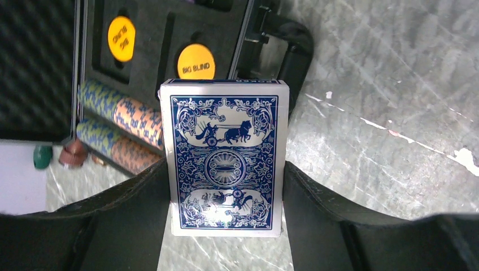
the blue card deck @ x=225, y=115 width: 6.3 cm.
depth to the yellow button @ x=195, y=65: 25.9 cm.
